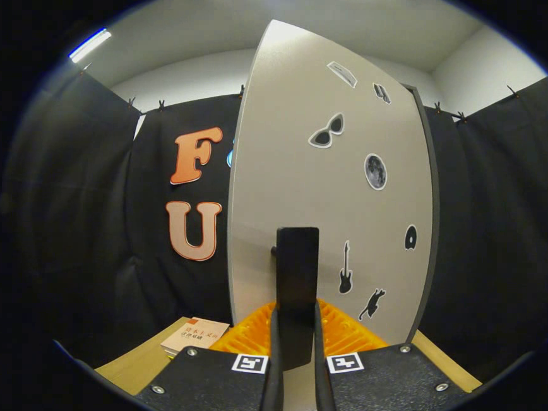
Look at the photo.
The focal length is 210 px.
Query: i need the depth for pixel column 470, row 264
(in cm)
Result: Maybe 65.2 cm.
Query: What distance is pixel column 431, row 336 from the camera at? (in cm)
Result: Somewhere near 67.6 cm.
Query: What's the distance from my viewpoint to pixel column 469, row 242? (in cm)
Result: Approximately 69.3 cm.
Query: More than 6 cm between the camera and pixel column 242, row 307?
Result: yes
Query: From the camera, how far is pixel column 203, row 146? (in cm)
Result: Around 91.4 cm.
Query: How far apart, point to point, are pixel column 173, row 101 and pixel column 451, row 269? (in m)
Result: It's about 2.081 m.
